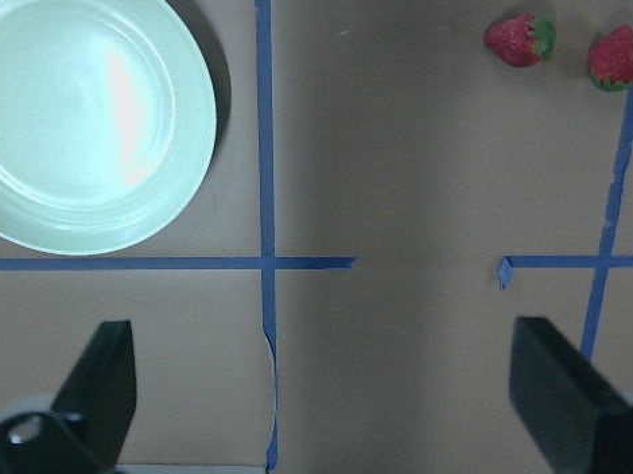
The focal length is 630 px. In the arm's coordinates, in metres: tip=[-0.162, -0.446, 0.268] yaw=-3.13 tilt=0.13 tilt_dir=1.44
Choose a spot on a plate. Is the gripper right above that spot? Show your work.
Plate: at (59, 94)
Going straight down, the gripper lands at: (309, 104)
Error right in the picture ≈ -0.163 m
Error up in the picture ≈ 0.010 m
Picture right, in the arm's axes = (cos(yaw), sin(yaw)) = (cos(-3.13), sin(-3.13)) = (-1.000, -0.012)
Picture up, in the arm's axes = (-sin(yaw), cos(yaw)) = (0.012, -1.000)
Move = error right × picture right + error up × picture up = -0.163 × (-1.000, -0.012) + 0.010 × (0.012, -1.000) = (0.163, -0.008) m
New position = tip + move = (-0.162, -0.446) + (0.163, -0.008) = (0.001, -0.454) m
Distance to move = √(0.163² + (-0.008)²) = 0.163 m
Lined up (within 0.02 m)? 0.163 ≥ 0.02, so no
